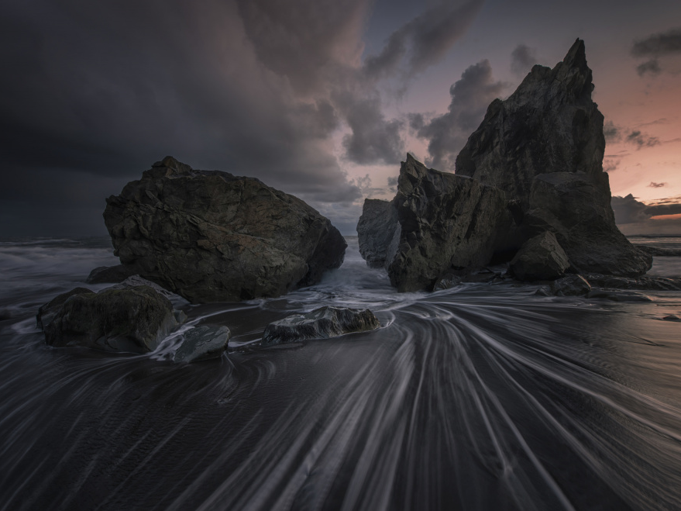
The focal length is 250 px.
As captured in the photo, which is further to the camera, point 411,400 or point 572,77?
point 572,77

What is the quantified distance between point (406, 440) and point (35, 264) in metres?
20.2

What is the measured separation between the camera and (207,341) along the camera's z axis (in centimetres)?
334

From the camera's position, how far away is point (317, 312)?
431 cm

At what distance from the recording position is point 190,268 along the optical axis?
6475 mm

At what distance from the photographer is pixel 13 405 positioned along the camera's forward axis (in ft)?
8.11

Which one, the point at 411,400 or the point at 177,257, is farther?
the point at 177,257

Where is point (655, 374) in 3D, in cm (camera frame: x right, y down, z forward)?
(322, 121, 238)

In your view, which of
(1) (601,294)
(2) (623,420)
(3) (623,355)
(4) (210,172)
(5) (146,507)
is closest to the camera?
(5) (146,507)

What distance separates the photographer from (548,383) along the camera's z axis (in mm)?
2317

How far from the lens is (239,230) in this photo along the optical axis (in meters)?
7.10

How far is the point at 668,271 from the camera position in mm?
8547

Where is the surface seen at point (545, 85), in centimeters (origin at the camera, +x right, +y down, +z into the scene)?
(1008, -829, 1169)

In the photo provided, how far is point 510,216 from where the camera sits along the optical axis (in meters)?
9.53

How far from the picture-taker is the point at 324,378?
8.73ft

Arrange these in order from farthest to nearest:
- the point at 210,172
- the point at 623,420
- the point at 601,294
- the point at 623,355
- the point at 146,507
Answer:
the point at 210,172, the point at 601,294, the point at 623,355, the point at 623,420, the point at 146,507

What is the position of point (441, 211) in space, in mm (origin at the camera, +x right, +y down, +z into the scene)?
(3449, -1488, 8285)

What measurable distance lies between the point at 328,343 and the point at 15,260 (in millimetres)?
20185

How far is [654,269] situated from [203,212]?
16.2 m

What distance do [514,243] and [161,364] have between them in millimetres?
11648

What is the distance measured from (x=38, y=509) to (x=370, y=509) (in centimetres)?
176

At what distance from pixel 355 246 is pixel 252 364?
25396mm
